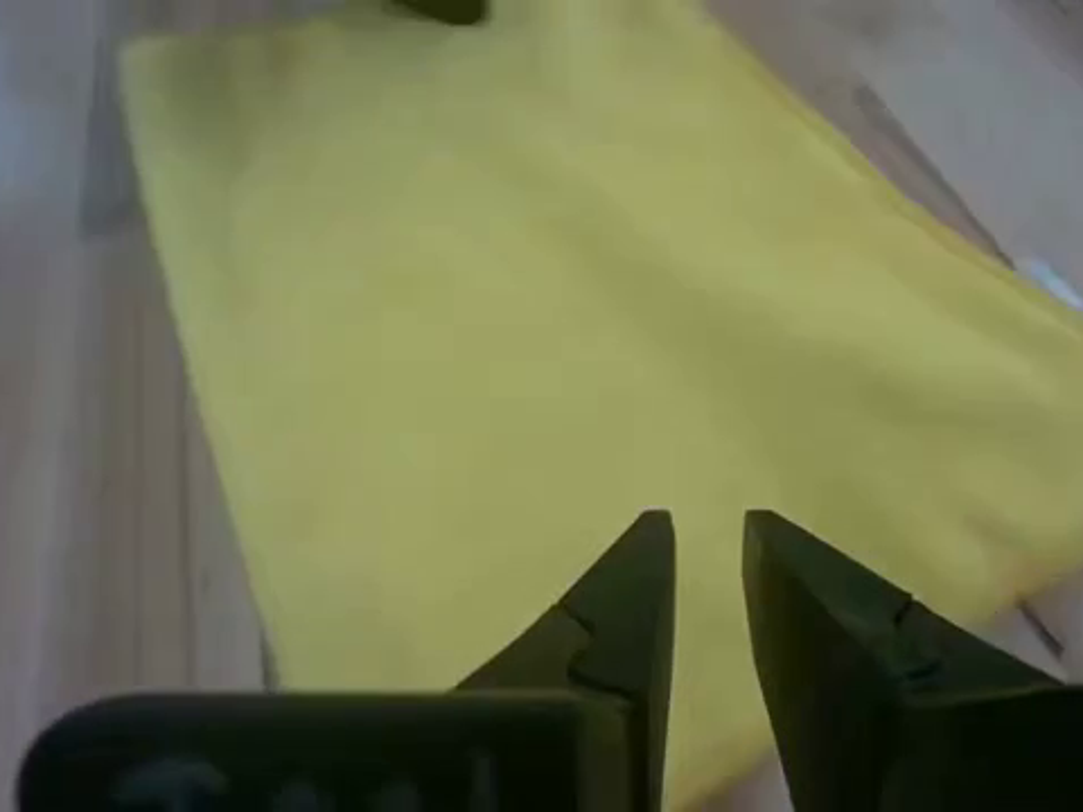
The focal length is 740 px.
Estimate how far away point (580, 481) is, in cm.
17.9
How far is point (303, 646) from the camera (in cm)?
16.2
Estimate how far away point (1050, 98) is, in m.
0.239
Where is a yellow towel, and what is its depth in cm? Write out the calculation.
Location: (567, 296)
Opposite edges: (222, 475), (994, 262)
Apparent size = sqrt((994 - 222)^2 + (475 - 262)^2) = 801 px
True size: about 21.5 cm
Depth = focal length * true size / apparent size = 740 * 21.5 / 801 = 19.9 cm
